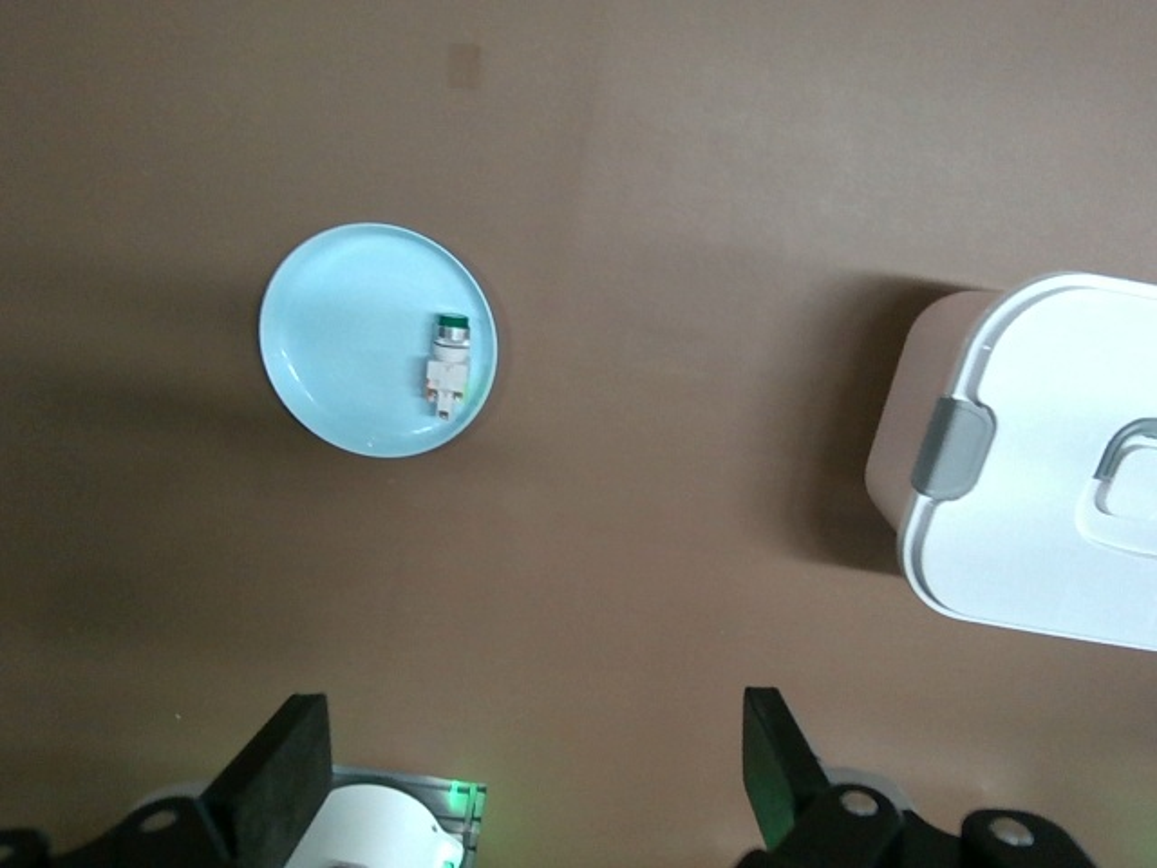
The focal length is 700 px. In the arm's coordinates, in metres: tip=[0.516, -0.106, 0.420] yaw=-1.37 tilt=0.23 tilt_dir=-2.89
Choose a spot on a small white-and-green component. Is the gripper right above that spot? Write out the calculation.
Small white-and-green component: pixel (449, 358)
Spot straight below the gripper: (563, 353)
Error right in the picture ~ -0.087 m
Error up in the picture ~ 0.004 m
Picture right, in the arm's axes = (cos(yaw), sin(yaw)) = (cos(-1.37), sin(-1.37)) = (0.199, -0.980)
Picture up, in the arm's axes = (-sin(yaw), cos(yaw)) = (0.980, 0.199)
Move = error right * picture right + error up * picture up = -0.087 * (0.199, -0.980) + 0.004 * (0.980, 0.199) = (-0.013, 0.086) m
Goal = tip + move = (0.516, -0.106) + (-0.013, 0.086) = (0.503, -0.020) m
Distance to move = sqrt((-0.013)**2 + 0.086**2) = 0.087 m
Lined up (within 0.02 m)? 0.087 >= 0.02, so no
